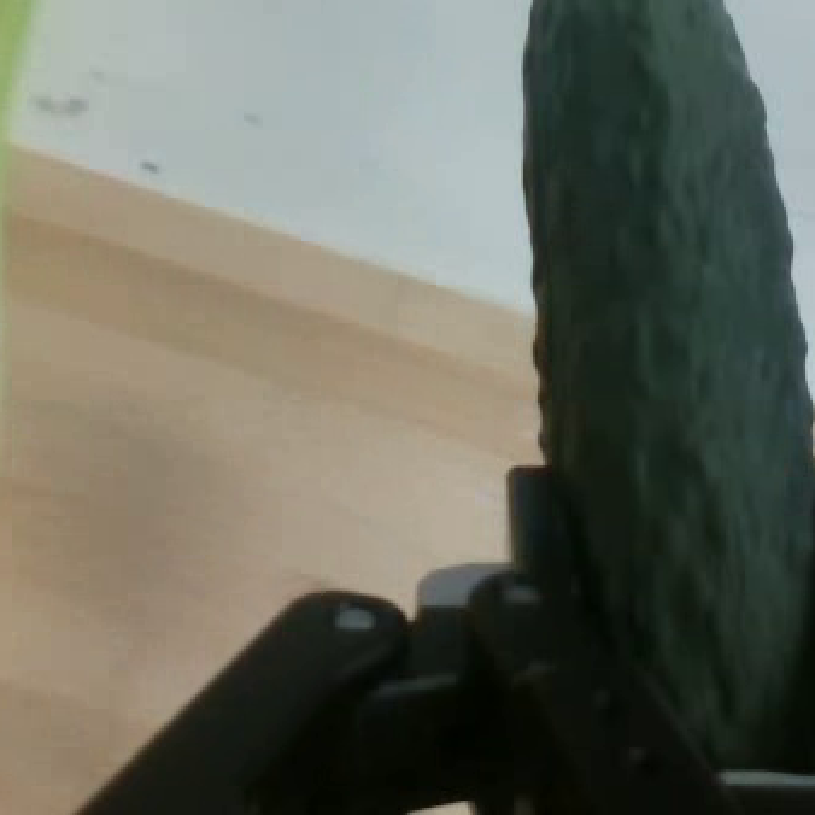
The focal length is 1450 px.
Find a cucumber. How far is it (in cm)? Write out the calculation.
Position in the image: (669, 346)
Edge pixels: (536, 338), (799, 321)
Apparent span = sqrt((799 - 536)^2 + (338 - 321)^2) = 264 px
Actual span: about 3.0 cm
Distance = focal length * actual span / apparent span = 1450 * 3.0 / 264 = 16.5 cm
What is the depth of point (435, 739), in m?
0.132
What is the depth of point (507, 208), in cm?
44.0
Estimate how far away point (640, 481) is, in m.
0.150
